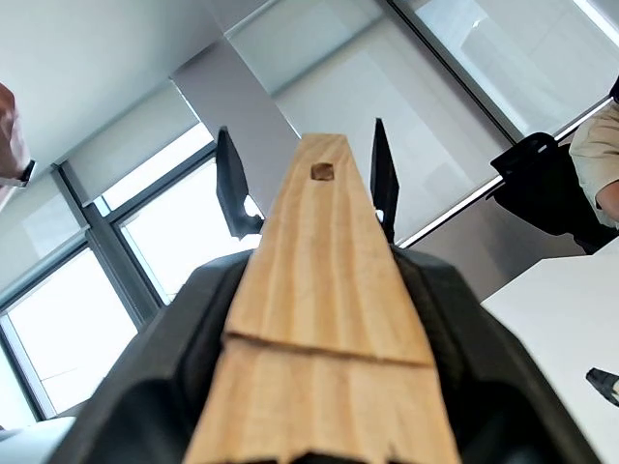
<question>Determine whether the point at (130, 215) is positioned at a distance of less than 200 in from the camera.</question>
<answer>Yes.</answer>
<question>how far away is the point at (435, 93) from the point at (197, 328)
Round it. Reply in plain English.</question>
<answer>Looks like 87 in.</answer>
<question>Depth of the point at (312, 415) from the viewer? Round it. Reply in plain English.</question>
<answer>Roughly 2 in.</answer>
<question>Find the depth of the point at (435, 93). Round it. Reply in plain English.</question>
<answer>73 in, roughly.</answer>
